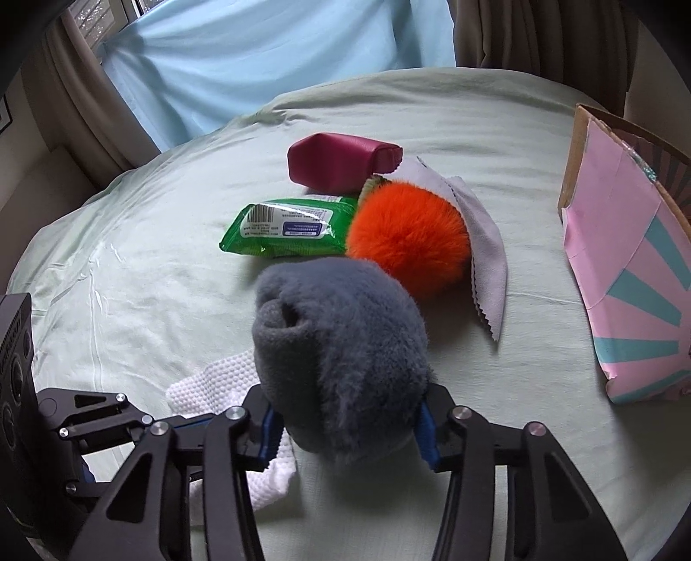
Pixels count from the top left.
- How far into the scene is the point at (371, 232), counting from the camera, in centimetres?
= 13.2
- Quick sanity check: the point at (426, 99) more than 10 centimeters out from the camera?
= Yes.
- How far from the camera would you say the point at (219, 100) is, in centimetres?
= 65.8
- how far between the point at (371, 232) and the point at (196, 408)
In centimetres, please.
= 15.5
- What's the distance from my viewpoint to the point at (160, 213), in centimetres?
= 34.1
